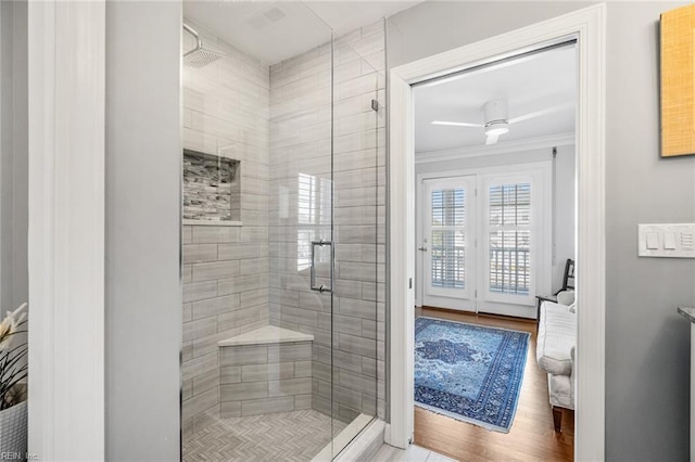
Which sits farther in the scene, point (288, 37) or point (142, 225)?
point (288, 37)

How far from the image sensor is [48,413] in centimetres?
61

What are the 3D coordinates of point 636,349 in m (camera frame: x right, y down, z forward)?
(1.15, 0.47, 1.24)

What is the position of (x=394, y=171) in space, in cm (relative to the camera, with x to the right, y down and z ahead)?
(27, -34, 182)

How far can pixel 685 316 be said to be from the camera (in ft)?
3.51

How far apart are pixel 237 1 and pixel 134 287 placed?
182 cm

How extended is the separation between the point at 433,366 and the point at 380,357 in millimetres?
1316

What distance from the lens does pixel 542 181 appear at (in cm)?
447

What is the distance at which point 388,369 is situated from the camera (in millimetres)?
1852

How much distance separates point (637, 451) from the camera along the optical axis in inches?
49.1

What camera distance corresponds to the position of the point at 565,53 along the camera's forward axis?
2320 millimetres

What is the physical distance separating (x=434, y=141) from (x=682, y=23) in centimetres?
349

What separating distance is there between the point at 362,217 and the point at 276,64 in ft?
4.00

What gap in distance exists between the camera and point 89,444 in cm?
65

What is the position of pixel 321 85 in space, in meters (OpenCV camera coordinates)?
(-0.17, -0.96, 2.05)

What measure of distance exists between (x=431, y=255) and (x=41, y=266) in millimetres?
5188

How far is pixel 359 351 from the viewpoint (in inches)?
76.7

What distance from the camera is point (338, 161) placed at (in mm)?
2023

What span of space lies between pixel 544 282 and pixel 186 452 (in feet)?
15.5

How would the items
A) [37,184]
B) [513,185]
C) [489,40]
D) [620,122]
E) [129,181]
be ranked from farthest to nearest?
[513,185]
[489,40]
[620,122]
[129,181]
[37,184]

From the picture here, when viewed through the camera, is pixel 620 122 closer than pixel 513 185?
Yes

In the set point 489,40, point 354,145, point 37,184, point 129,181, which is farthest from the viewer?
point 354,145

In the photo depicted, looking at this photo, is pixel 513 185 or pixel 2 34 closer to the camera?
pixel 2 34
